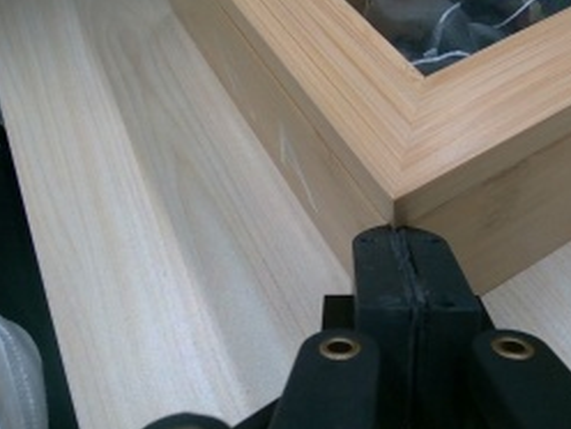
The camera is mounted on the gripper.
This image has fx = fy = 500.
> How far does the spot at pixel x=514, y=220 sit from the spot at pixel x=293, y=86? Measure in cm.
roughly 6.8 cm
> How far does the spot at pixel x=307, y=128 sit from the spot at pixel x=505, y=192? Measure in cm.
roughly 4.6 cm
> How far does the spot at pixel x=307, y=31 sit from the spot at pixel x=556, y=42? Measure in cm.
roughly 5.6 cm
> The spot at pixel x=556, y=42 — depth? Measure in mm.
107 mm, roughly.
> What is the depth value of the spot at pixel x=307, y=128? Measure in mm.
I'd estimate 116 mm.
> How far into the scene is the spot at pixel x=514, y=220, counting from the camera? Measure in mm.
It's 126 mm away.
